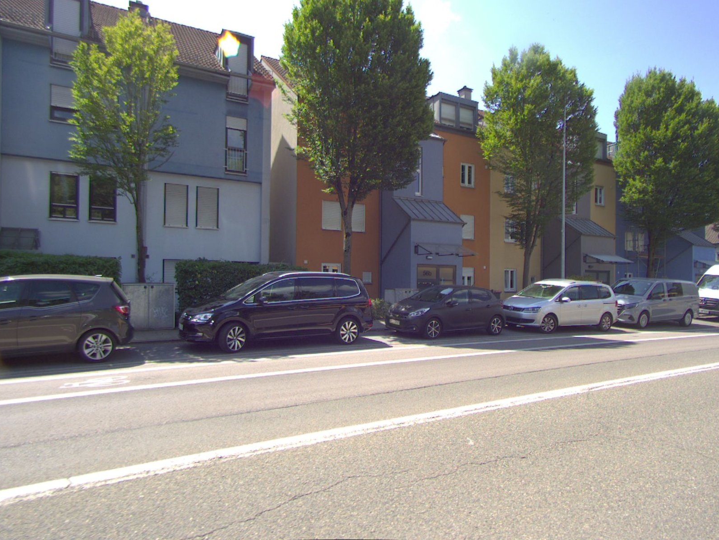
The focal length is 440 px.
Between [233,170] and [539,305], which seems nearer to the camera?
[539,305]

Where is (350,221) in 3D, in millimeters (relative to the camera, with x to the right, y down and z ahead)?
(-418, -2180, 20664)

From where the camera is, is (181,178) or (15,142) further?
(181,178)

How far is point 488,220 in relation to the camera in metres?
24.8

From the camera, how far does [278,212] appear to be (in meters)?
21.1

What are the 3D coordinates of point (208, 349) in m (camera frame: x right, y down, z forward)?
(-3.31, 1.67, 9.61)

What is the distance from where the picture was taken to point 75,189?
1463 cm

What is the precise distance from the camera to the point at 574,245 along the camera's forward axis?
2463 cm

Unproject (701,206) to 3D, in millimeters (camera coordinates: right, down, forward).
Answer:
(18913, -3382, 24934)

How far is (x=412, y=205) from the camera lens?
65.8 feet

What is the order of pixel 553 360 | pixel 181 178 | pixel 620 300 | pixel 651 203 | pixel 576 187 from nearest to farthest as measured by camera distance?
pixel 553 360
pixel 181 178
pixel 620 300
pixel 576 187
pixel 651 203

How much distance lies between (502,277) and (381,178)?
36.2 feet

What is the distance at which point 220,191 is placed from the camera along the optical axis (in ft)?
55.9

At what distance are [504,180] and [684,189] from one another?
37.4ft

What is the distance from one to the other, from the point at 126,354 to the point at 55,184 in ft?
42.0

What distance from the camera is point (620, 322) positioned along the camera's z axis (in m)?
17.9

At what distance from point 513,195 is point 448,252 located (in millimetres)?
4888

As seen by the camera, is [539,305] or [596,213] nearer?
[539,305]

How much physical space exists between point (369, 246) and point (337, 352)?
40.3ft

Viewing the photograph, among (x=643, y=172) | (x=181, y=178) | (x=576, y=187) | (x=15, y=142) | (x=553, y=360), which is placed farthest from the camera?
(x=643, y=172)

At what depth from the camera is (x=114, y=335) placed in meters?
8.45

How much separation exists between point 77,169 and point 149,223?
3.59m

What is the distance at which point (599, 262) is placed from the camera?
25.5 m
